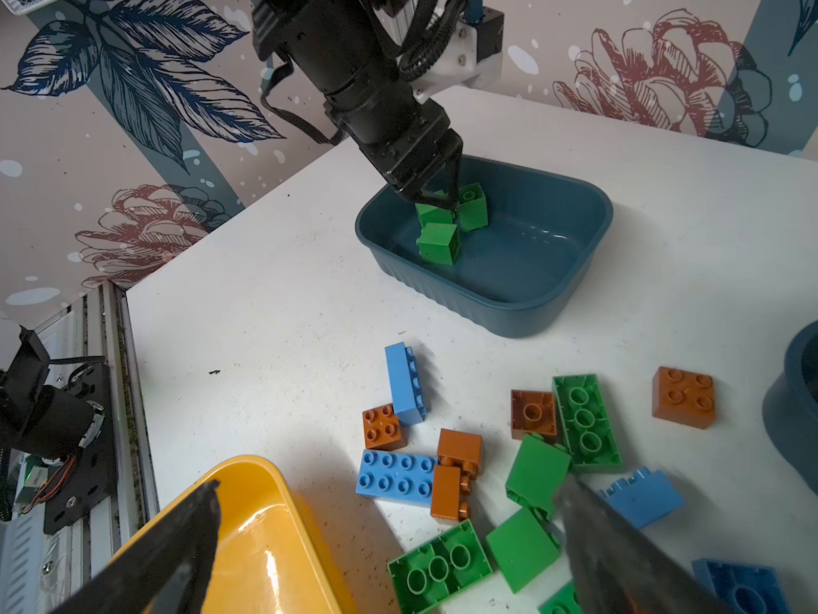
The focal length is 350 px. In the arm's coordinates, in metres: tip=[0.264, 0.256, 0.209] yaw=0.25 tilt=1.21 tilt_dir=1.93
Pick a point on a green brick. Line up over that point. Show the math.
Green brick: pixel (446, 566)
Spot straight below the gripper: (465, 572)
Offset right in the image ≈ -0.013 m
Offset up in the image ≈ 0.003 m
Image right, in the arm's axes = (cos(yaw), sin(yaw)) = (cos(0.25), sin(0.25)) = (0.969, 0.247)
Image up, in the arm's axes = (-sin(yaw), cos(yaw)) = (-0.247, 0.969)
Move = offset right × image right + offset up × image up = -0.013 × (0.969, 0.247) + 0.003 × (-0.247, 0.969) = (-0.013, 0.000) m
New position = tip + move = (0.264, 0.256) + (-0.013, 0.000) = (0.251, 0.256) m
Distance to move = √((-0.013)² + 0.000²) = 0.013 m
Lined up before the move (within 0.02 m)? 0.013 < 0.02, so yes
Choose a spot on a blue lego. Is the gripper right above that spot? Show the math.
Blue lego: pixel (644, 497)
Spot straight below the gripper: (465, 572)
Offset right in the image ≈ 0.115 m
Offset up in the image ≈ 0.029 m
Image right, in the arm's axes = (cos(yaw), sin(yaw)) = (cos(0.25), sin(0.25)) = (0.969, 0.247)
Image up, in the arm's axes = (-sin(yaw), cos(yaw)) = (-0.247, 0.969)
Move = offset right × image right + offset up × image up = 0.115 × (0.969, 0.247) + 0.029 × (-0.247, 0.969) = (0.104, 0.057) m
New position = tip + move = (0.264, 0.256) + (0.104, 0.057) = (0.368, 0.313) m
Distance to move = √(0.104² + 0.057²) = 0.119 m
Lined up (within 0.02 m)? 0.119 ≥ 0.02, so no
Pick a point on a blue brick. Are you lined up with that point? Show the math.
Blue brick: pixel (395, 476)
Spot straight below the gripper: (465, 572)
Offset right in the image ≈ -0.046 m
Offset up in the image ≈ 0.057 m
Image right, in the arm's axes = (cos(yaw), sin(yaw)) = (cos(0.25), sin(0.25)) = (0.969, 0.247)
Image up, in the arm's axes = (-sin(yaw), cos(yaw)) = (-0.247, 0.969)
Move = offset right × image right + offset up × image up = -0.046 × (0.969, 0.247) + 0.057 × (-0.247, 0.969) = (-0.059, 0.044) m
New position = tip + move = (0.264, 0.256) + (-0.059, 0.044) = (0.205, 0.300) m
Distance to move = √((-0.059)² + 0.044²) = 0.074 m
Lined up (within 0.02 m)? 0.074 ≥ 0.02, so no
